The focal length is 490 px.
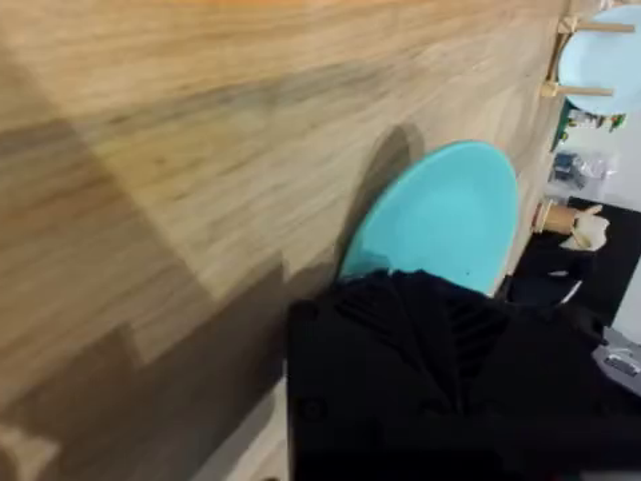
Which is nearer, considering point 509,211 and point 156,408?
point 156,408

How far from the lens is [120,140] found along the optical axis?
85mm

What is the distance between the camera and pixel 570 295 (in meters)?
2.040

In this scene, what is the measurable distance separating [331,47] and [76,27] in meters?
0.084

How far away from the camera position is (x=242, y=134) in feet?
0.379

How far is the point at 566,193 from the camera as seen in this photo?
2661mm

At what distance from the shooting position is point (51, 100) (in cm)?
7.1

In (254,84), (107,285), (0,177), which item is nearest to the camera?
(0,177)

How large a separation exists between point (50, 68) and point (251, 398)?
0.119 m

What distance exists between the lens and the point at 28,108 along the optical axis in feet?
0.225

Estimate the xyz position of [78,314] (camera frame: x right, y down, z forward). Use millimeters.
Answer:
(-45, 14, 86)

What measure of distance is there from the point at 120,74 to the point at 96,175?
0.059 feet

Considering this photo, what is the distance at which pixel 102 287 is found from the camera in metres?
0.090

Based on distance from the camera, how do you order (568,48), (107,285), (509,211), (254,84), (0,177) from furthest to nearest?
(568,48), (509,211), (254,84), (107,285), (0,177)

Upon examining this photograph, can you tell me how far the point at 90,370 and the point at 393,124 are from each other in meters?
0.152

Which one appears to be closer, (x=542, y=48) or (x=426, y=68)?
(x=426, y=68)

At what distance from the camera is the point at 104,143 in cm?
8.2

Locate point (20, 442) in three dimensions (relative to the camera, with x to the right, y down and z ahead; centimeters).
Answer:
(-5.4, 3.6, 8.2)

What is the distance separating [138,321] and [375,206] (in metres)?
0.115

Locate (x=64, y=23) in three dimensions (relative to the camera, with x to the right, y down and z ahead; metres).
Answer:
(-0.038, -0.033, 0.070)

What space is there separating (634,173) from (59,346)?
2968 mm

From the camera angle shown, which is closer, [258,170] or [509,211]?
[258,170]

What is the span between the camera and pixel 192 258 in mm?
112
